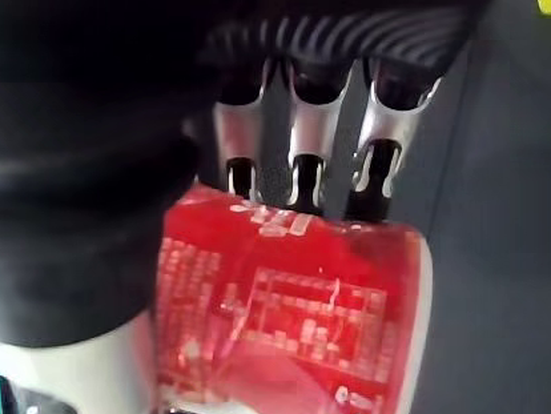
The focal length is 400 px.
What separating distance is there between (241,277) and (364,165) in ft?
0.222

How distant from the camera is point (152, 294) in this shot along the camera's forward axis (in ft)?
0.219

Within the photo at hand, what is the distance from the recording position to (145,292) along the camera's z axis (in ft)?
0.211

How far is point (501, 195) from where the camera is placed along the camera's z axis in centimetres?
42.3

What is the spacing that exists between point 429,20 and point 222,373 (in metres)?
0.080

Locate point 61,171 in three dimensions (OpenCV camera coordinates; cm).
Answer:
(-2.5, -0.4, 4.6)

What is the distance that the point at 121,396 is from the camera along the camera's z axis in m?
0.069

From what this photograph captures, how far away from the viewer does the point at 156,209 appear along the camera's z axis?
5.8 centimetres

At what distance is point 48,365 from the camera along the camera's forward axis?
0.060 meters

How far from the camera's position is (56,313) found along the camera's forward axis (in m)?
0.056

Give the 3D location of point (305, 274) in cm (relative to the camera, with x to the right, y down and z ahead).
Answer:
(0.7, 1.6, 9.4)

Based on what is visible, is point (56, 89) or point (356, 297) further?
point (356, 297)

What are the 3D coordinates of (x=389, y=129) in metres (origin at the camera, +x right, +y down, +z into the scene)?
(0.034, -0.023, 0.127)

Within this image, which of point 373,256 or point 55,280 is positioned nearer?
point 55,280

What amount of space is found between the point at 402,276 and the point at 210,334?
46mm

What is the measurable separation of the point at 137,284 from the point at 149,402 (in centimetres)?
3.0

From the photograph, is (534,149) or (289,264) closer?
(289,264)

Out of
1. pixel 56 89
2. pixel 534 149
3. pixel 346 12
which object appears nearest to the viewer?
pixel 56 89

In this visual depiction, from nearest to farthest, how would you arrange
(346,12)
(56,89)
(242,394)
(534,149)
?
(56,89) < (346,12) < (242,394) < (534,149)

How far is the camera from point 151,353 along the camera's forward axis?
0.072 m

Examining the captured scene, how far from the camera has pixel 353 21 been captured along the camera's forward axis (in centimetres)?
6.9

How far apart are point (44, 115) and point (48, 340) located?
35 mm

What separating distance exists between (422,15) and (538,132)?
1.320 ft
